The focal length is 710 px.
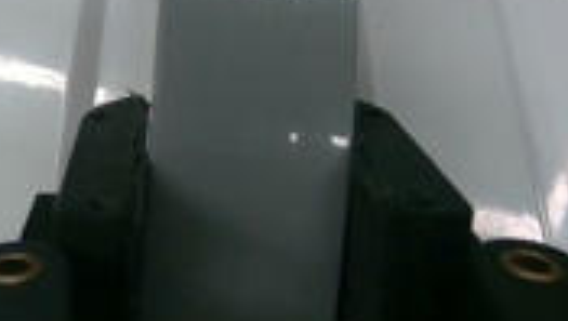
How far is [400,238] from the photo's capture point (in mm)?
79

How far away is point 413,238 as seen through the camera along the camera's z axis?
0.079 m

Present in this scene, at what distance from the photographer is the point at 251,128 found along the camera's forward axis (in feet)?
0.304

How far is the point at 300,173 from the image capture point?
9.4cm

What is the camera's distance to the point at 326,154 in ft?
0.309

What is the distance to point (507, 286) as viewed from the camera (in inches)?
2.92

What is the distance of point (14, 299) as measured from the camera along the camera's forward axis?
0.064m
